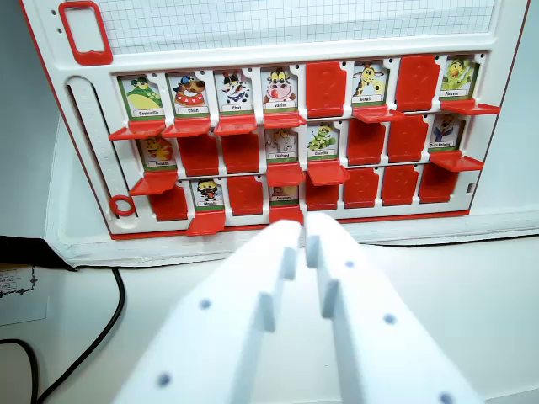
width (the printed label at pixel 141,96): 25 mm
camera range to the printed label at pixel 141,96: 205 mm
